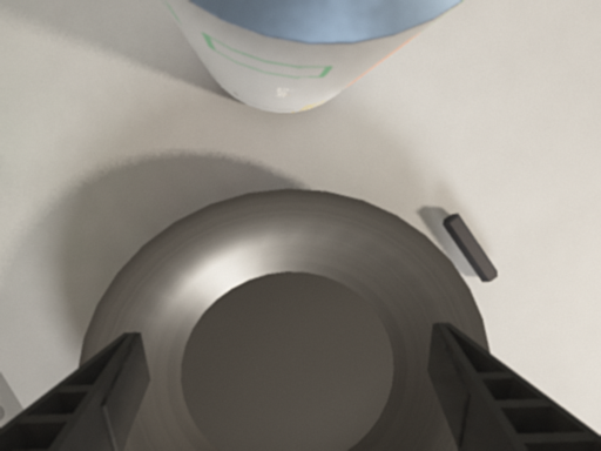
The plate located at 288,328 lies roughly 72 millimeters from the fingertips.
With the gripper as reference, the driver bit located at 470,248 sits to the right.
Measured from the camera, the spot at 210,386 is 187 millimeters away.
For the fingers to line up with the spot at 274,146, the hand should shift 6 millimeters to the left.
